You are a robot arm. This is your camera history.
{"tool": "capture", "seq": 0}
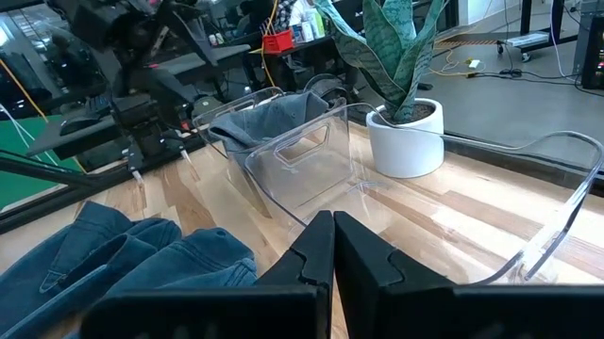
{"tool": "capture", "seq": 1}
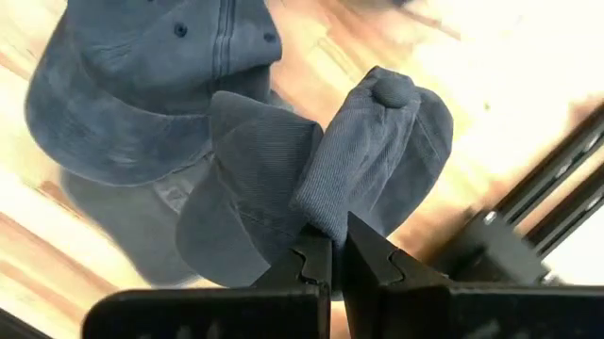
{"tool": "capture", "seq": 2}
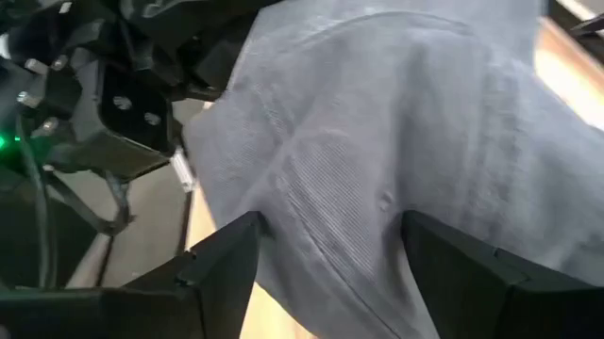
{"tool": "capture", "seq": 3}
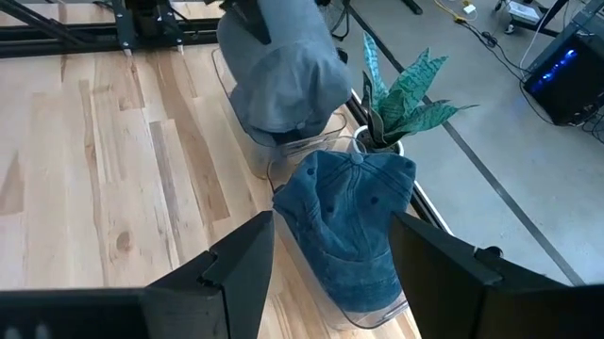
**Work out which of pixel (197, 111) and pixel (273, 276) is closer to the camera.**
Pixel (273, 276)

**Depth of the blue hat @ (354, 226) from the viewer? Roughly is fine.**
41 cm

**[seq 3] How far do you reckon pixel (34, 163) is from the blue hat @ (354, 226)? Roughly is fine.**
51 cm

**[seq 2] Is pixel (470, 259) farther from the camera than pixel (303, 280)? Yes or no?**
No

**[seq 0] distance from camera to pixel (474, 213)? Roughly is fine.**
32 cm

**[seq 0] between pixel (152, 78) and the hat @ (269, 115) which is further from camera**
The hat @ (269, 115)

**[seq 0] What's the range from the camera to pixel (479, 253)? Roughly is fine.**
28 cm

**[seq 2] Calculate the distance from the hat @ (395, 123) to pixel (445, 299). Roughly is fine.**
6 cm

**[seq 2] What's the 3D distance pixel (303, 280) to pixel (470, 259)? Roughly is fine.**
5 cm

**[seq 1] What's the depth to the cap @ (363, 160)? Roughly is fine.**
11 cm

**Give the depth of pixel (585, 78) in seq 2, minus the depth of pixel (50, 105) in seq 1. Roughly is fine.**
18 cm

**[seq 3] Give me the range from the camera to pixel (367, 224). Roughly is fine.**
41 cm

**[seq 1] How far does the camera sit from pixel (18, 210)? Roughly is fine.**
30 cm

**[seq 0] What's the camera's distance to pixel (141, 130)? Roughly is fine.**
66 cm

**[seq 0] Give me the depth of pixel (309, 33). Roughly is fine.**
226 cm

